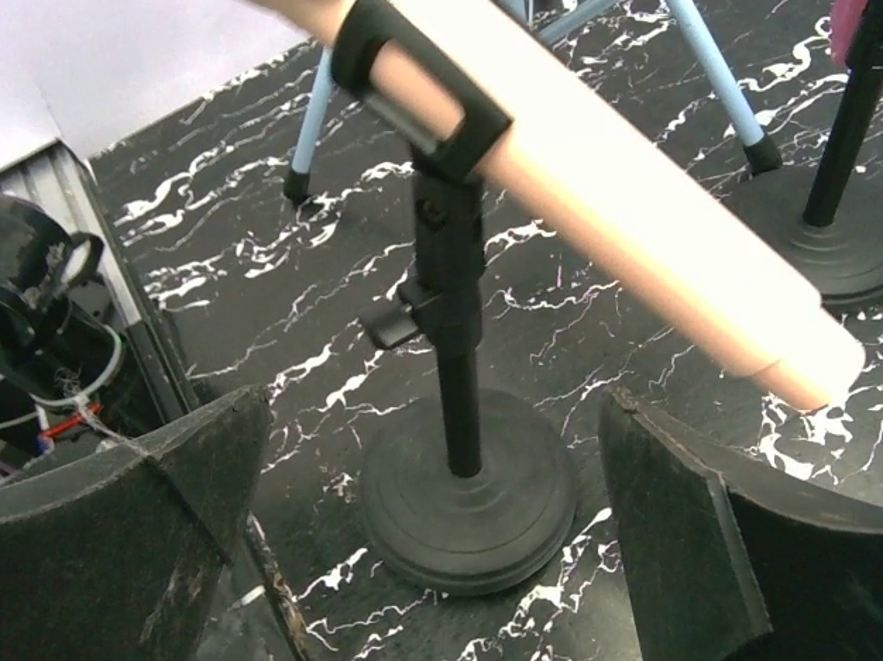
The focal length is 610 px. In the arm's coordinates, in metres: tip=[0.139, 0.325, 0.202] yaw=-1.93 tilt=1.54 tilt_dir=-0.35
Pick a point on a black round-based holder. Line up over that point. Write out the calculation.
Black round-based holder: at (466, 474)
Going straight down, the gripper lands at: (519, 598)
Offset right in the picture ≈ -0.020 m
Offset up in the picture ≈ 0.053 m
Picture right, in the arm's axes = (cos(yaw), sin(yaw)) = (cos(-1.93), sin(-1.93)) = (-0.352, -0.936)
Picture up, in the arm's axes = (-sin(yaw), cos(yaw)) = (0.936, -0.352)
Move = offset right × picture right + offset up × picture up = -0.020 × (-0.352, -0.936) + 0.053 × (0.936, -0.352) = (0.057, 0.000) m
Target = tip + move = (0.139, 0.325) + (0.057, 0.000) = (0.196, 0.325) m
Distance to move = √(0.057² + 0.000²) = 0.057 m
Already lined up (within 0.02 m)? 0.057 ≥ 0.02, so no
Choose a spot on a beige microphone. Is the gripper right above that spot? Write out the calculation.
Beige microphone: at (586, 175)
Going straight down, the gripper lands at: (519, 598)
Offset right in the picture ≈ 0.044 m
Offset up in the picture ≈ 0.042 m
Picture right, in the arm's axes = (cos(yaw), sin(yaw)) = (cos(-1.93), sin(-1.93)) = (-0.352, -0.936)
Picture up, in the arm's axes = (-sin(yaw), cos(yaw)) = (0.936, -0.352)
Move = offset right × picture right + offset up × picture up = 0.044 × (-0.352, -0.936) + 0.042 × (0.936, -0.352) = (0.024, -0.056) m
Target = tip + move = (0.139, 0.325) + (0.024, -0.056) = (0.163, 0.269) m
Distance to move = √(0.024² + (-0.056)²) = 0.061 m
Lined up (within 0.02 m)? 0.061 ≥ 0.02, so no
